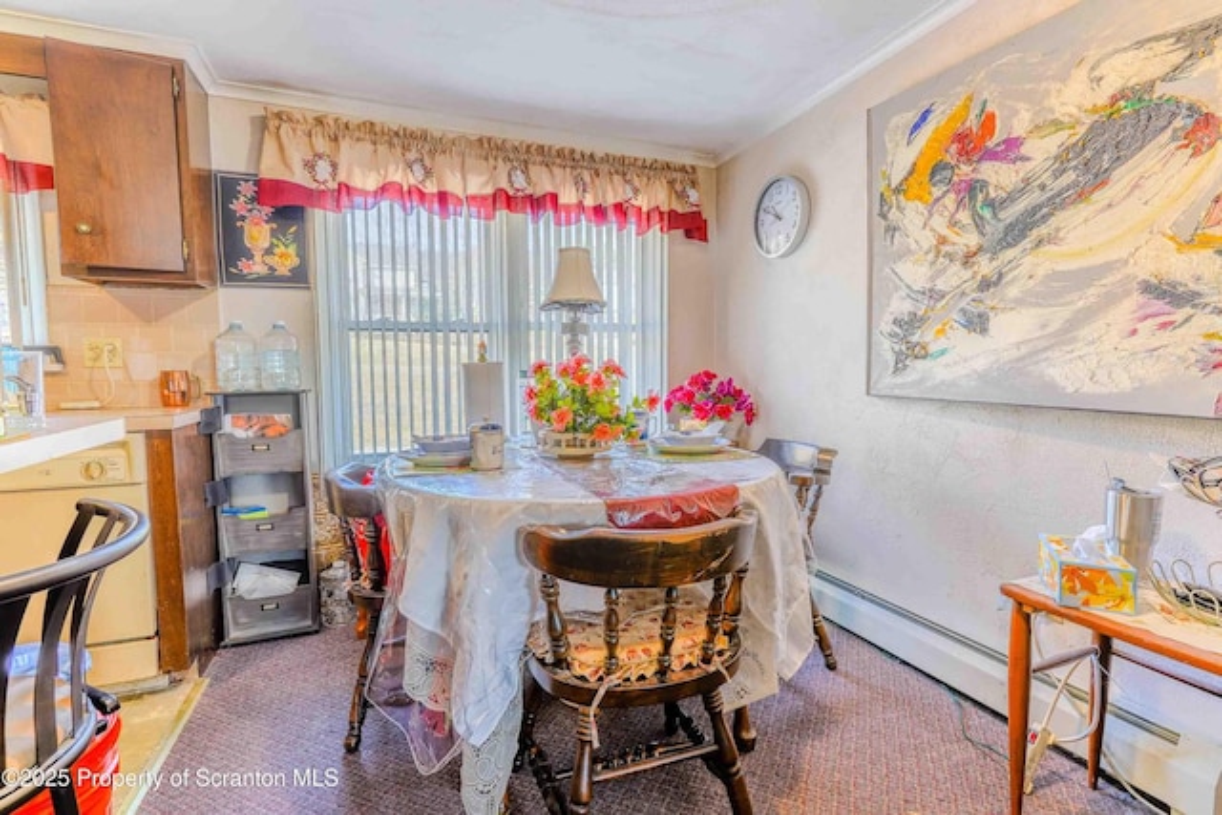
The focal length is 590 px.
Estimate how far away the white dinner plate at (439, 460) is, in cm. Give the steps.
Opposite edges: (401, 457), (470, 459)
Actual span ≈ 22.3 cm
Span in the image = √((470 − 401)² + (459 − 457)²) = 69 px
Depth = focal length × actual span / span in the image = 590 × 22.3 / 69 = 190.7 cm
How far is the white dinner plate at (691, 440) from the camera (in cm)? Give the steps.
Opposite edges: (652, 438), (722, 440)
Actual span ≈ 25.4 cm
Span in the image = √((722 − 652)² + (440 − 438)²) = 70 px
Depth = focal length × actual span / span in the image = 590 × 25.4 / 70 = 214.1 cm
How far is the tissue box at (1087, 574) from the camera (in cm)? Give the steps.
Opposite edges: (1039, 574), (1137, 574)
Actual span ≈ 22.1 cm
Span in the image = 1137 − 1039 = 98 px
Depth = focal length × actual span / span in the image = 590 × 22.1 / 98 = 133.1 cm
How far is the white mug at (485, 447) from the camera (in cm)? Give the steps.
Opposite edges: (487, 423), (487, 471)
Actual span ≈ 14.9 cm
Span in the image = 471 − 423 = 48 px
Depth = focal length × actual span / span in the image = 590 × 14.9 / 48 = 183.1 cm
